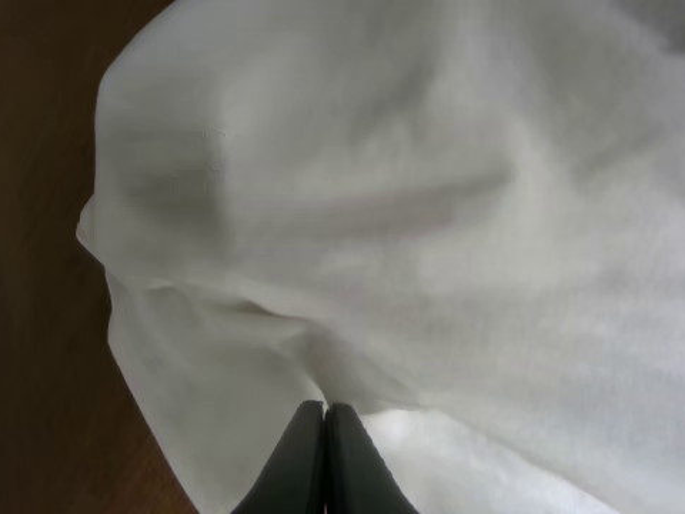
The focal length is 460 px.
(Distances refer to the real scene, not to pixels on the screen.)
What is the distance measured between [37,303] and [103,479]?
8.8 cm

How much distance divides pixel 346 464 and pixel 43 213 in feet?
0.712

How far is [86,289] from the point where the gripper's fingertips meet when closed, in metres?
0.164

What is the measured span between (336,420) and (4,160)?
0.776ft

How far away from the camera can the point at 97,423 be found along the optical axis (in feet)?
0.670

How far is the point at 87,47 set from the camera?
0.219m

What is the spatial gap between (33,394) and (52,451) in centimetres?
2.8

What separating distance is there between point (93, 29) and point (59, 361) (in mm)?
161

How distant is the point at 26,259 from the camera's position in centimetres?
22.0

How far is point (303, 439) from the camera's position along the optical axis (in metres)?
0.074

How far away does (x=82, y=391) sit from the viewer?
0.680ft

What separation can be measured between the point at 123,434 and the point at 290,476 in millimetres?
172

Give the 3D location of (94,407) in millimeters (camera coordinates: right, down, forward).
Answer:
(-113, 68, 205)

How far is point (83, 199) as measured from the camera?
21.4cm

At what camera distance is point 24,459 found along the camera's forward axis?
0.212 m

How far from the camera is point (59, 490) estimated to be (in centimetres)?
20.7

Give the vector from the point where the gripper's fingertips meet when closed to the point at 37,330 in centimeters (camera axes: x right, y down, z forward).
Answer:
(-14.2, 0.1, 12.0)

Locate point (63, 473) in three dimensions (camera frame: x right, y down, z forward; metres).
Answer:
(-0.129, 0.100, 0.207)

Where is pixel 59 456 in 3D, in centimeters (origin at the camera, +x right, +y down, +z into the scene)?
(-13.1, 9.2, 20.8)

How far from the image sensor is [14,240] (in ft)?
0.728
